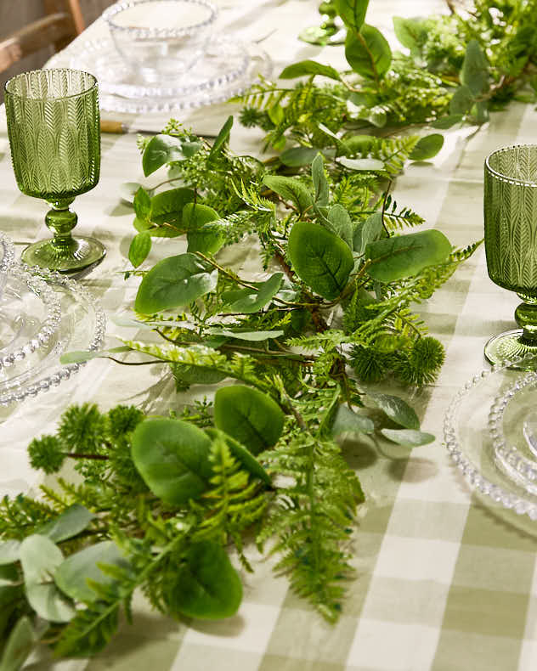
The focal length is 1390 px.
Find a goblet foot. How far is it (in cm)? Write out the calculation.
Location: (65, 254)
Opposite edges: (20, 257), (105, 251)
Size in pixels = √((105 − 20)² + (257 − 251)²) = 85 px
Physical size ≈ 8.1 cm
Depth = focal length × physical size ÷ size in pixels = 1390 × 8.1 ÷ 85 = 132.5 cm
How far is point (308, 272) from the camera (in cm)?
108.5
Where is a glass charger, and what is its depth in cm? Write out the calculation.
Location: (170, 95)
Opposite edges: (48, 66), (270, 73)
Size in pixels = √((270 − 48)² + (73 − 66)²) = 222 px
Physical size ≈ 26.3 cm
Depth = focal length × physical size ÷ size in pixels = 1390 × 26.3 ÷ 222 = 164.7 cm
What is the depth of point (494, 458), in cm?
102.3
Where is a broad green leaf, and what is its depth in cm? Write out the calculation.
Location: (172, 459)
Opposite edges: (145, 420), (197, 498)
Size in pixels = √((197 − 145)² + (498 − 420)²) = 94 px
Physical size ≈ 6.4 cm
Depth = focal length × physical size ÷ size in pixels = 1390 × 6.4 ÷ 94 = 94.6 cm
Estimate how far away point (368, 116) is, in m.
1.508
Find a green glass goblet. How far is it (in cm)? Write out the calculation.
Location: (56, 158)
Opposite edges: (48, 70), (66, 272)
Size in pixels = √((66 − 48)² + (272 − 70)²) = 203 px
Physical size ≈ 18.7 cm
Depth = focal length × physical size ÷ size in pixels = 1390 × 18.7 ÷ 203 = 128.0 cm
